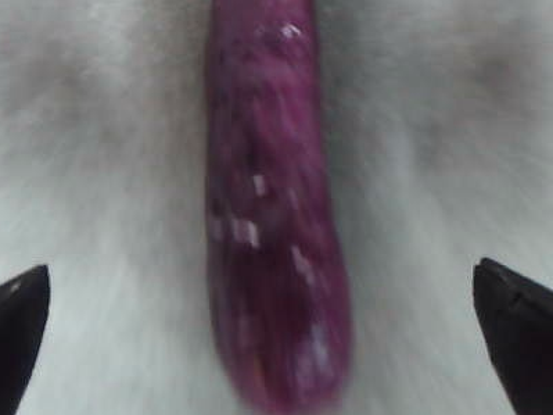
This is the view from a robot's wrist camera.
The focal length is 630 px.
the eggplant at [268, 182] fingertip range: 1.8 in.
